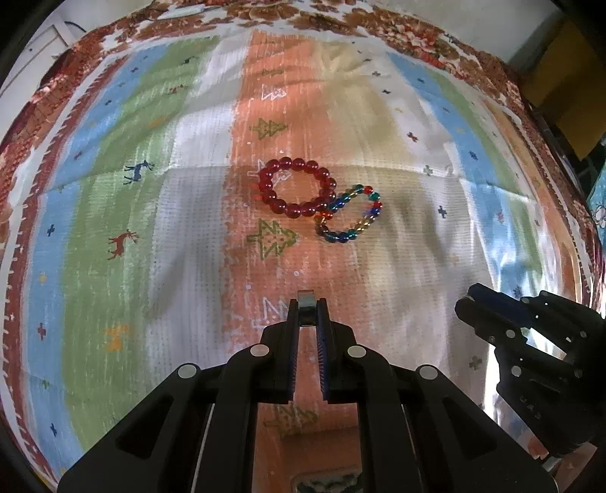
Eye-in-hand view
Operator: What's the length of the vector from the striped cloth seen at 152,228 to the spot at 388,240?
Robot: 217 mm
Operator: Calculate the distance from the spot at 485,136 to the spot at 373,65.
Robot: 283 mm
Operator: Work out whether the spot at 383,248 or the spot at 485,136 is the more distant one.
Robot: the spot at 485,136
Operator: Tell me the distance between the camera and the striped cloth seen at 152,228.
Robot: 172 mm
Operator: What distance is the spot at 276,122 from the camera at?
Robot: 238 mm
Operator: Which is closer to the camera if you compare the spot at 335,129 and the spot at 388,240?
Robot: the spot at 388,240
